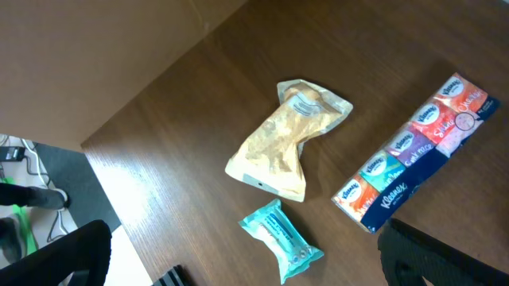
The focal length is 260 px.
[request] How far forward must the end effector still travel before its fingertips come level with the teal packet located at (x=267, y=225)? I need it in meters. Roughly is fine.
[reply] 0.24
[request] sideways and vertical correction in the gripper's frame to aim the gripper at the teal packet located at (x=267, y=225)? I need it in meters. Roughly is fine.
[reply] right: 0.02 / down: 0.22
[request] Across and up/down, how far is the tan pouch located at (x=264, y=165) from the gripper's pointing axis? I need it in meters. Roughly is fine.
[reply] right: 0.02 / down: 0.16
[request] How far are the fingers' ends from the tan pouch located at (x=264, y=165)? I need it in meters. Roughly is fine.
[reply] 0.35
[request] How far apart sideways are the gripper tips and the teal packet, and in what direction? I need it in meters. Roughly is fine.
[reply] right: 0.02
